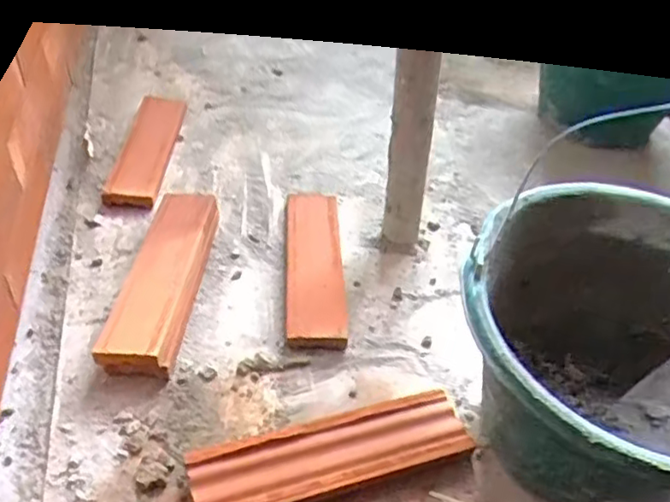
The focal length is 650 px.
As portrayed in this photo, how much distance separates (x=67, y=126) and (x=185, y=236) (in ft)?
1.044

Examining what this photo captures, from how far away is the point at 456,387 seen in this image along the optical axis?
592mm

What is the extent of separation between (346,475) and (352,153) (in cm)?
48.2

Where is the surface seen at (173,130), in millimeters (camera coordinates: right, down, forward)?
(-207, -155, 836)

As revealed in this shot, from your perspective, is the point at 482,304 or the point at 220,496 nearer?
the point at 482,304

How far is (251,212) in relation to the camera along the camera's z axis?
2.495 feet

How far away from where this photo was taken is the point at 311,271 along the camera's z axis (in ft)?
2.161

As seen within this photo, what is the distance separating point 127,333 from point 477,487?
1.061 feet

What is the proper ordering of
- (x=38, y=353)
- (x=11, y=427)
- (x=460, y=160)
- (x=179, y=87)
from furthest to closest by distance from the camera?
(x=179, y=87)
(x=460, y=160)
(x=38, y=353)
(x=11, y=427)

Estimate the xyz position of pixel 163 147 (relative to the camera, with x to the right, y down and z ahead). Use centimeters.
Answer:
(-21.0, -12.7, 79.7)

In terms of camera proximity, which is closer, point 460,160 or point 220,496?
point 220,496

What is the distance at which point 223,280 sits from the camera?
68.0 cm

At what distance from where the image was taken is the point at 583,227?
517mm

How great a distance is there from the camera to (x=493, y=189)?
783 mm

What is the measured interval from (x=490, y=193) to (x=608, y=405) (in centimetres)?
31.2

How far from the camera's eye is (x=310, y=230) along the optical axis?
2.327ft

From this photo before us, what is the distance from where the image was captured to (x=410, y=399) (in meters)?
0.557

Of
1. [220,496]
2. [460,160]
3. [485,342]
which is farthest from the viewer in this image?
[460,160]

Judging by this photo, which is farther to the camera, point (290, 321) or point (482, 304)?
point (290, 321)

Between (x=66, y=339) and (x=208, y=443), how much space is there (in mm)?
184

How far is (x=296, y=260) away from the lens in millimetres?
677

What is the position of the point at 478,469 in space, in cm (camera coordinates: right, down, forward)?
(11.6, 17.8, 52.7)

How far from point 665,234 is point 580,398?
15.2 centimetres
